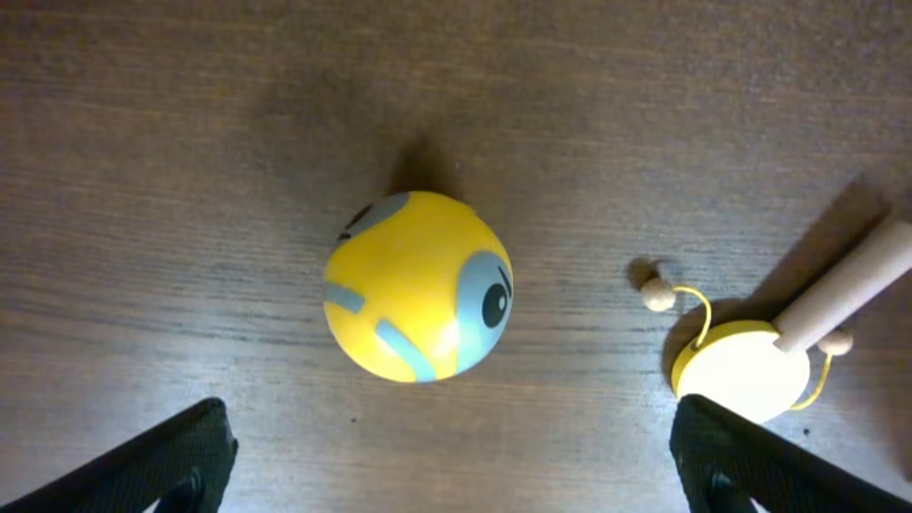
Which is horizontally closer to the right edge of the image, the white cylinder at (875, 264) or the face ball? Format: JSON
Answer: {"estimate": "the white cylinder"}
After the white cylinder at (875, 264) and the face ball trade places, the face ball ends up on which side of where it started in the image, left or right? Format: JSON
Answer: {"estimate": "right"}
